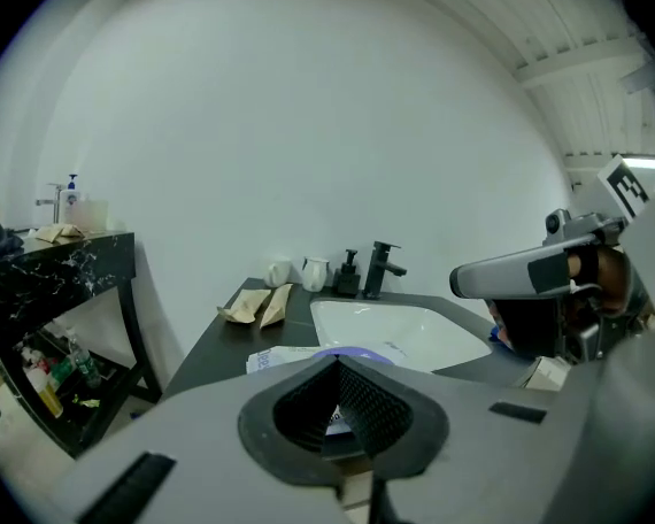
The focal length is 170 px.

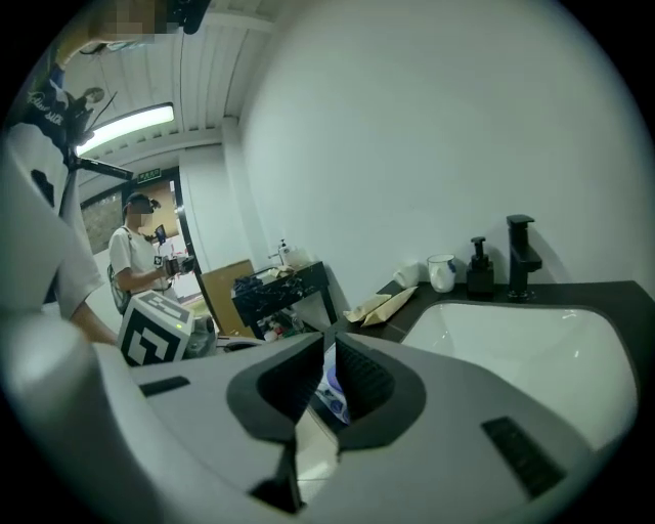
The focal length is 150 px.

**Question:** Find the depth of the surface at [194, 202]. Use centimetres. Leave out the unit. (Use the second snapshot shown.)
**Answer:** 151.0

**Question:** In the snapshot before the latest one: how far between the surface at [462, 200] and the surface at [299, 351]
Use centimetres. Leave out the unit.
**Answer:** 78.8

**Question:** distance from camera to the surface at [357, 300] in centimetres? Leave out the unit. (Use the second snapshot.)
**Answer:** 76.1

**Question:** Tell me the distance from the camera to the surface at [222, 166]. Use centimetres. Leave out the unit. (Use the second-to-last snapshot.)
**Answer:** 43.0

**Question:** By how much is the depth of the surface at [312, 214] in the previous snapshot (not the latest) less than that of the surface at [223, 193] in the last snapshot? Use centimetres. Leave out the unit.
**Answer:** 116.7

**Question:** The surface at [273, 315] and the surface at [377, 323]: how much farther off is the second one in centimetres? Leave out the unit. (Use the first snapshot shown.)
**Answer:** 17.9

